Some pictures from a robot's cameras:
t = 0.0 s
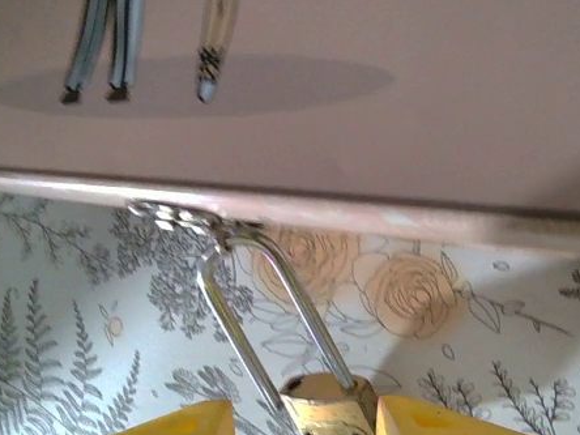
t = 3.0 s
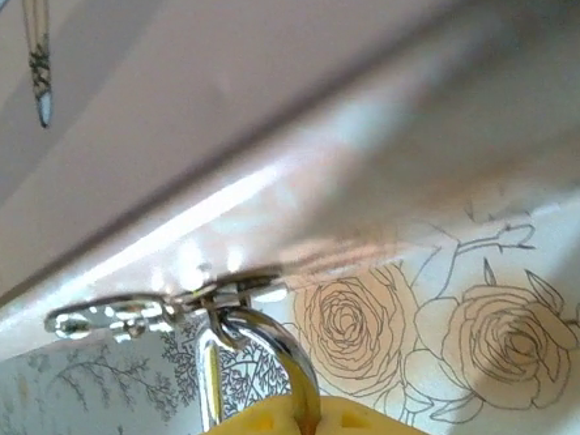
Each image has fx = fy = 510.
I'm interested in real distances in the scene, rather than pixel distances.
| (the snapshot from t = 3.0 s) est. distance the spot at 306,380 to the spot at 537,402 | 50mm |
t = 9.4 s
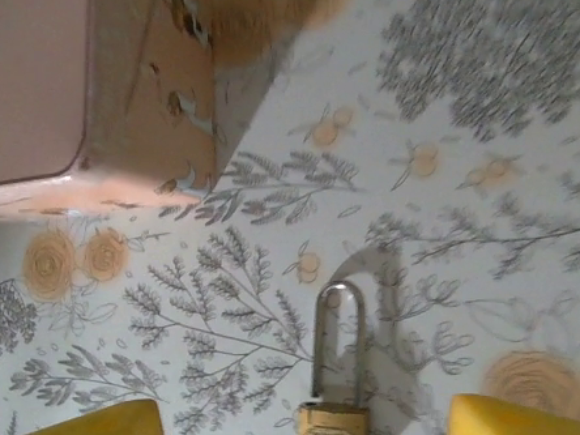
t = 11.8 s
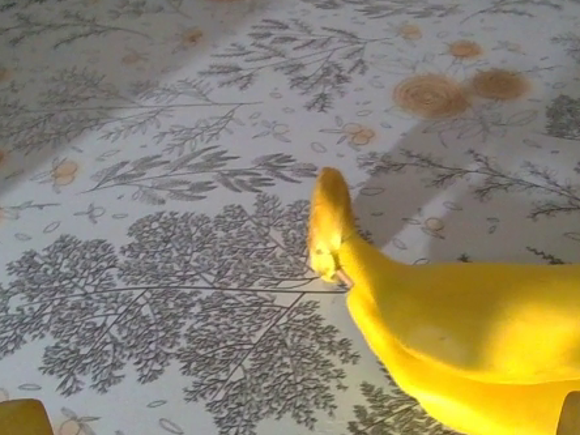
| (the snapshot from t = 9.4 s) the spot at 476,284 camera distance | 206mm |
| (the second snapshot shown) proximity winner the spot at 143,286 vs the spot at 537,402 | The spot at 143,286 |
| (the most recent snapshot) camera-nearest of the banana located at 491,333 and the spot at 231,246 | The banana located at 491,333 |
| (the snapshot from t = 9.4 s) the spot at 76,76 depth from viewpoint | 185mm |
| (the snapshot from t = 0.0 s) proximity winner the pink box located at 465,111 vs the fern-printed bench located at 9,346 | The pink box |
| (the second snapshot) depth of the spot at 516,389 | 103mm |
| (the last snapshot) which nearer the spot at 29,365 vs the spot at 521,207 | The spot at 29,365 |
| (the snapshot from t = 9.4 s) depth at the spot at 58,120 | 186mm |
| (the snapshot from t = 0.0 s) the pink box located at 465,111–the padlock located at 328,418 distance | 99mm |
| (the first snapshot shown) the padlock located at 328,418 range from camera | 140mm |
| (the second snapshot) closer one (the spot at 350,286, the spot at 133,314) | The spot at 133,314 |
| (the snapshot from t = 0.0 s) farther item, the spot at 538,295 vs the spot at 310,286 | The spot at 310,286 |
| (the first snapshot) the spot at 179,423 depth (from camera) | 79mm |
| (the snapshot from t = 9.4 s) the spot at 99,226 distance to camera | 285mm |
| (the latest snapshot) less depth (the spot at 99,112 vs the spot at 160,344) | The spot at 160,344 |
